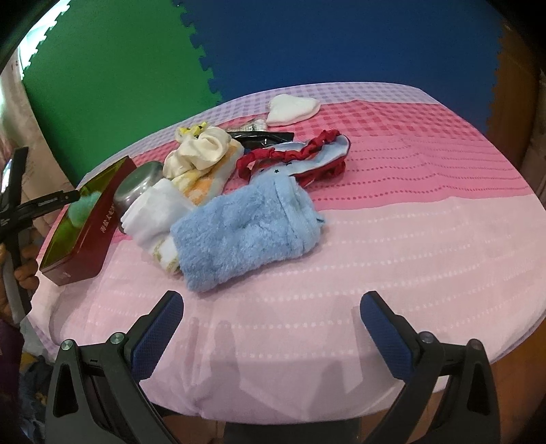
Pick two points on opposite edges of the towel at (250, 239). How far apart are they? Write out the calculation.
Physical size ≈ 6.0 cm
Edge pixels: (233, 192), (260, 266)
Size in pixels = √((260 − 233)² + (266 − 192)²) = 79 px
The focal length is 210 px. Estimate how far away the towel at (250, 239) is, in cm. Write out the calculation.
Distance = focal length × physical size / size in pixels = 210 × 6.0 / 79 = 15.9 cm
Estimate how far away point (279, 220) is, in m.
0.154
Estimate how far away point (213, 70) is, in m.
0.416
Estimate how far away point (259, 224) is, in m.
0.155
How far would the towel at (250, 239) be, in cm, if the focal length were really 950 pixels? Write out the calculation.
Distance = focal length × physical size / size in pixels = 950 × 6.0 / 79 = 72.2 cm
